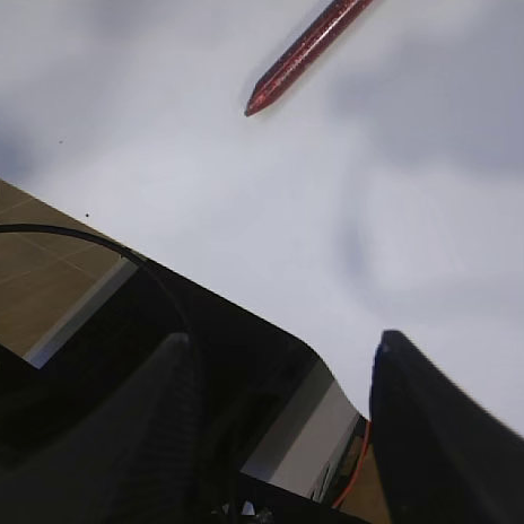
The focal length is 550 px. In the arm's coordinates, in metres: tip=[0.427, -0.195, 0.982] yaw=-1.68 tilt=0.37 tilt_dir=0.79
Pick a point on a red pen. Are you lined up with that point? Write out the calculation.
Red pen: pixel (317, 38)
Going straight down, the gripper lands at: (375, 211)
Error right in the image ≈ -0.033 m
Error up in the image ≈ 0.089 m
Image right, in the arm's axes = (cos(yaw), sin(yaw)) = (cos(-1.68), sin(-1.68)) = (-0.109, -0.994)
Image up, in the arm's axes = (-sin(yaw), cos(yaw)) = (0.994, -0.109)
Move = error right × image right + error up × image up = -0.033 × (-0.109, -0.994) + 0.089 × (0.994, -0.109) = (0.092, 0.023) m
Target = tip + move = (0.427, -0.195) + (0.092, 0.023) = (0.519, -0.172) m
Distance to move = √(0.092² + 0.023²) = 0.095 m
Lined up (within 0.02 m)? 0.095 ≥ 0.02, so no
